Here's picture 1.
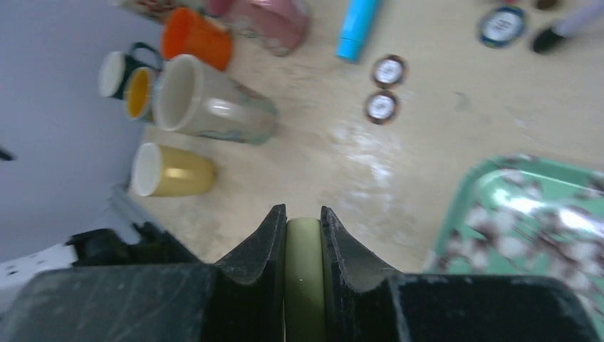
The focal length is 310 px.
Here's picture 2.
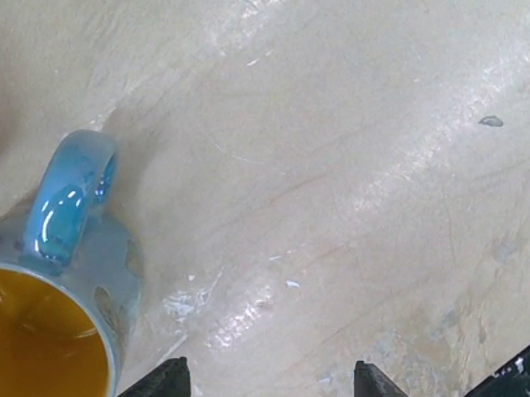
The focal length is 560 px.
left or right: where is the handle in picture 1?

left

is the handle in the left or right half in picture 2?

left

